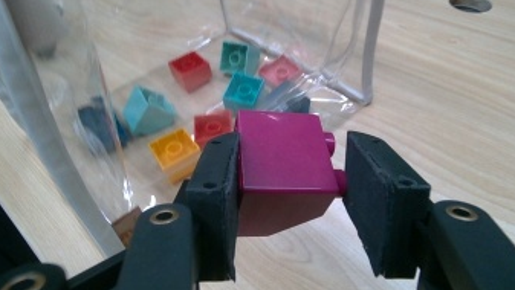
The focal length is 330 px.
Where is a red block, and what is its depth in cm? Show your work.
Pixel: (190, 69)
Opposite edges: (176, 78), (208, 63)
Apparent span = √((208 − 176)² + (78 − 63)²) = 35 px
Physical span ≈ 3.5 cm
Depth = focal length × physical span / apparent span = 330 × 3.5 / 35 = 33.0 cm
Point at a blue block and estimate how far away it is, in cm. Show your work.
Pixel: (150, 112)
Opposite edges: (136, 88), (157, 130)
Apparent span = √((157 − 136)² + (130 − 88)²) = 47 px
Physical span ≈ 4.2 cm
Depth = focal length × physical span / apparent span = 330 × 4.2 / 47 = 29.5 cm
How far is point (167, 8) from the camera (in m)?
0.458
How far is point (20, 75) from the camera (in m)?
0.123
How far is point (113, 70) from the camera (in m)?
0.369
